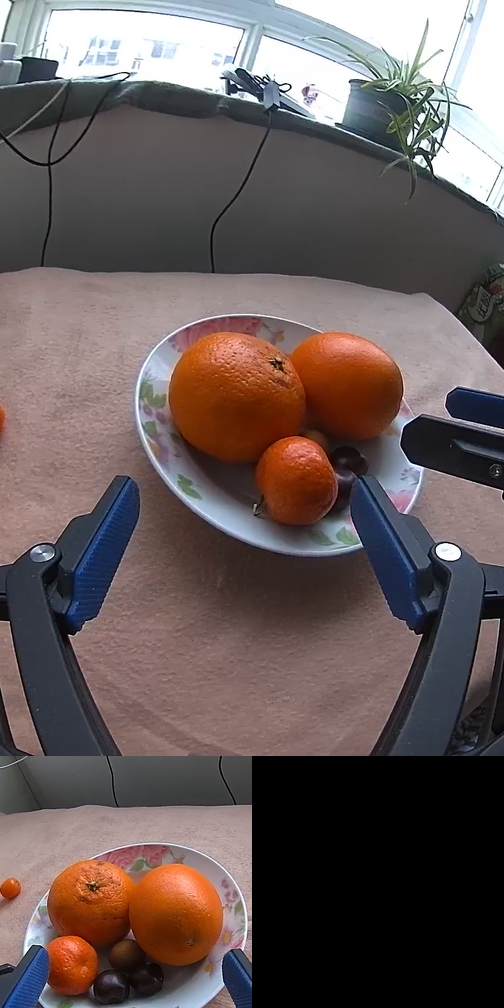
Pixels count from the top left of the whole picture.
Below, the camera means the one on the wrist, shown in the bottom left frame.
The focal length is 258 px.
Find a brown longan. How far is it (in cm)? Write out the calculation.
Pixel: (126, 953)
Edges: (116, 943), (133, 968)
Size in pixels = sqrt((133 - 116)^2 + (968 - 943)^2) = 30 px
Actual size: about 2.2 cm
Depth = focal length * actual size / size in pixels = 258 * 2.2 / 30 = 18.9 cm
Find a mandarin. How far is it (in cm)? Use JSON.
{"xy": [73, 965], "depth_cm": 15.6}
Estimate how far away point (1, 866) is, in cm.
36.1
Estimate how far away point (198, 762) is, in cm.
41.1
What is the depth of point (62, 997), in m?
0.167
